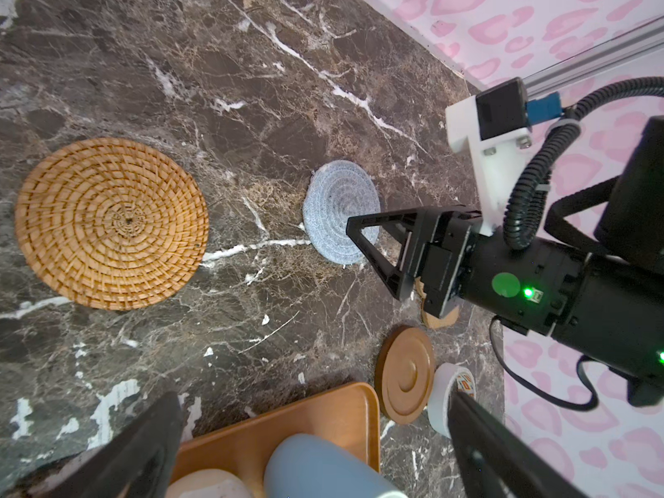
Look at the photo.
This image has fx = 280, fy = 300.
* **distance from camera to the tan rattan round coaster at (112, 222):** 17.4 centimetres
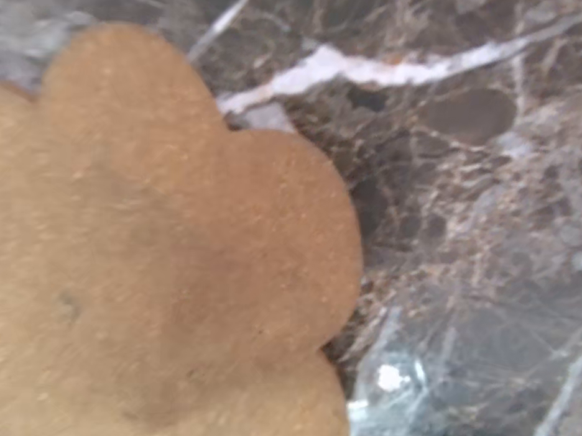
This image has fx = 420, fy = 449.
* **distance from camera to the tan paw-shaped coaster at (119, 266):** 9.5 centimetres
